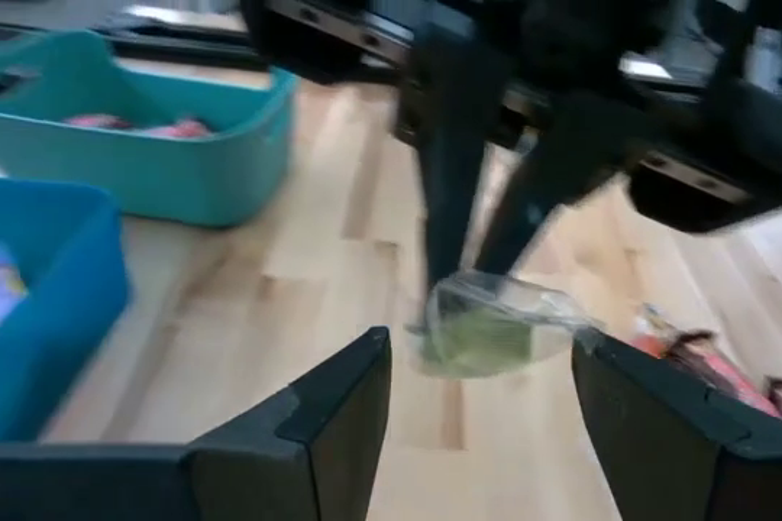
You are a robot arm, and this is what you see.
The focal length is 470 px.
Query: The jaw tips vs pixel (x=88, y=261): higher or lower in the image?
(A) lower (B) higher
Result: (A) lower
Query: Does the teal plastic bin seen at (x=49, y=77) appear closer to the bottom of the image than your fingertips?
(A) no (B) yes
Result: (A) no
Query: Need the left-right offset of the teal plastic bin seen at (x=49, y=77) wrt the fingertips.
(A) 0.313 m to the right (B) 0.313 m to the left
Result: (B) 0.313 m to the left
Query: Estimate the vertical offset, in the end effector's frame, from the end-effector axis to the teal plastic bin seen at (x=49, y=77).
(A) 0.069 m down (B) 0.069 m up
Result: (B) 0.069 m up
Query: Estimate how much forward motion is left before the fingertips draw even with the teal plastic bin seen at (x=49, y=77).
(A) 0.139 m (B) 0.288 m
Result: (B) 0.288 m
